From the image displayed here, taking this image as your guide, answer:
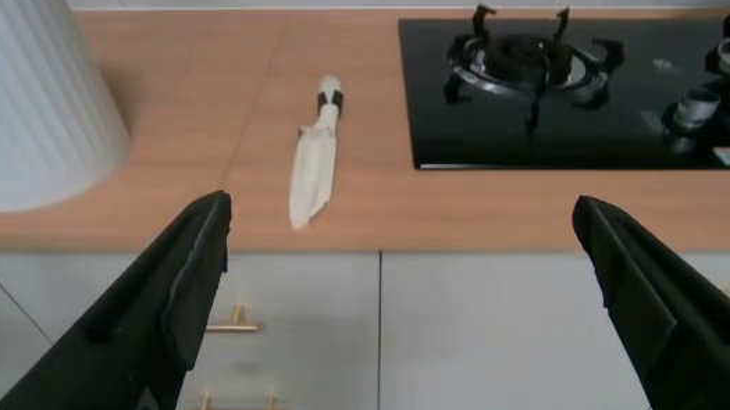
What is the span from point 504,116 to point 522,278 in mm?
198

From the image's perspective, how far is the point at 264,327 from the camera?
53.6cm

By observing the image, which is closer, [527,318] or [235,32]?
[527,318]

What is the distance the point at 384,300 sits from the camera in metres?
0.498

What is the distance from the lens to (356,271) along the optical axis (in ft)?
1.491

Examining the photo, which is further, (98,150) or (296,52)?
(296,52)

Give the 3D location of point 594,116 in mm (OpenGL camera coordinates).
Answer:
(276, 107, -548)

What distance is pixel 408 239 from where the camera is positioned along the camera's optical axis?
424mm

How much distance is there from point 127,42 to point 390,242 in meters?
0.570

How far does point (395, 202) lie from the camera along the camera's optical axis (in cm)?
45.2

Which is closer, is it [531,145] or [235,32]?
[531,145]

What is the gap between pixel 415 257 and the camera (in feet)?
1.433

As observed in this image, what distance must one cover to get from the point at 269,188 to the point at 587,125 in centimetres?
37.4

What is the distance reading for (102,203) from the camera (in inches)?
17.75

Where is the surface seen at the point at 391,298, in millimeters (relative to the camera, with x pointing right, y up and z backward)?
(29, -102, -493)

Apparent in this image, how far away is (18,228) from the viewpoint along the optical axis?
1.372 feet

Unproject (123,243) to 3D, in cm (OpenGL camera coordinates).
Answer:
(-21.9, -3.6, -41.5)

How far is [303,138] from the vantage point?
1.659ft

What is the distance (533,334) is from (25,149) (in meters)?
0.580

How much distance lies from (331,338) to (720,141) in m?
0.514

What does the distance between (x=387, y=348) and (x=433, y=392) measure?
0.165 metres
